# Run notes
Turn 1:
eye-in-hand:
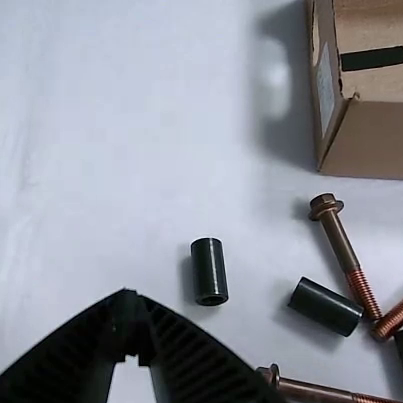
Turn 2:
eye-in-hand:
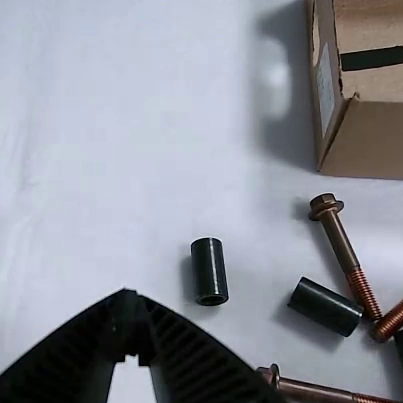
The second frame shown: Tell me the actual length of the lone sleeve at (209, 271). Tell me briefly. About 0.039 m.
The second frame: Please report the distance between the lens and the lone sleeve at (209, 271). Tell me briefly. Approximately 0.247 m.
